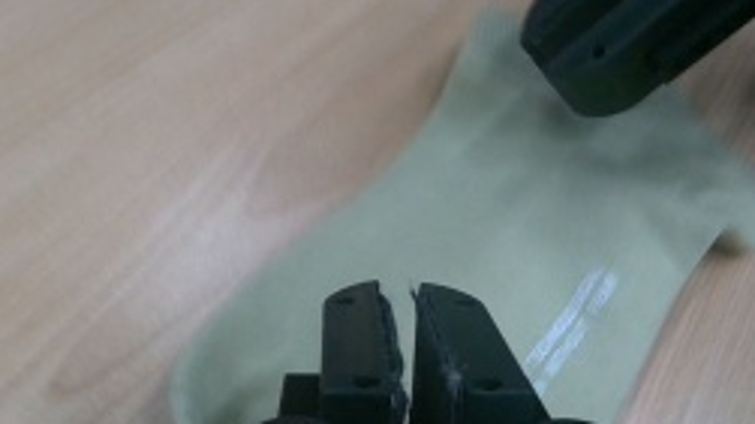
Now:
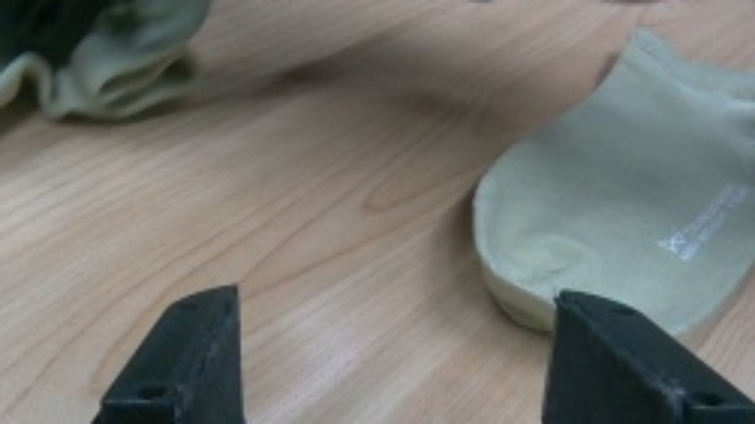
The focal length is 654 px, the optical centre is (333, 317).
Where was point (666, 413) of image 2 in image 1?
on the gripper
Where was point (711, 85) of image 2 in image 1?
hidden
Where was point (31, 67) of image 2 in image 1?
moved
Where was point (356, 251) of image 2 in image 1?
out of view
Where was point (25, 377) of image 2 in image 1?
out of view
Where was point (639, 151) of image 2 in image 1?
[475, 213]
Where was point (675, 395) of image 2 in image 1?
on the gripper
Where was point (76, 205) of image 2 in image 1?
out of view
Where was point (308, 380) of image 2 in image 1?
out of view
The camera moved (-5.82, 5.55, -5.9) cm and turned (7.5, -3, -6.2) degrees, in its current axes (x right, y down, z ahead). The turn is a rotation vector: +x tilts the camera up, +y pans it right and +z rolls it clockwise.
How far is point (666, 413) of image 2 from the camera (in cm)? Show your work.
Same point in image 1: it moves with the camera, so can't triangulate
Estimated depth ≈ 7.0 cm
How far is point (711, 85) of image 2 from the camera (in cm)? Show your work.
Same point in image 1: hidden, so can't triangulate
Estimated depth ≈ 25.0 cm
